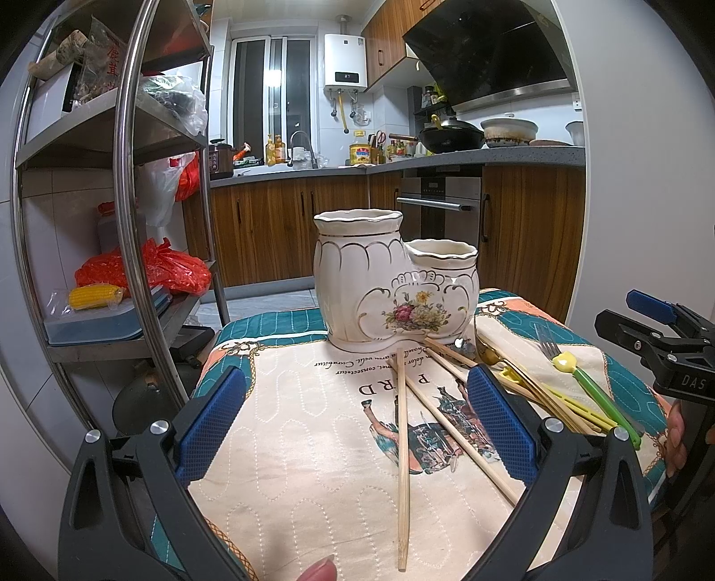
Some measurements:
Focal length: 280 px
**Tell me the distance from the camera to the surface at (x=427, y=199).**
~41.7 inches

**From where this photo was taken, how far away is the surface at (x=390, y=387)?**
~8.5 inches

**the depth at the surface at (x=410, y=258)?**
~10.2 inches

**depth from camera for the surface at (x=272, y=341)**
~11.3 inches

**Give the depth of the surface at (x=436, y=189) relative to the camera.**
~38.6 inches

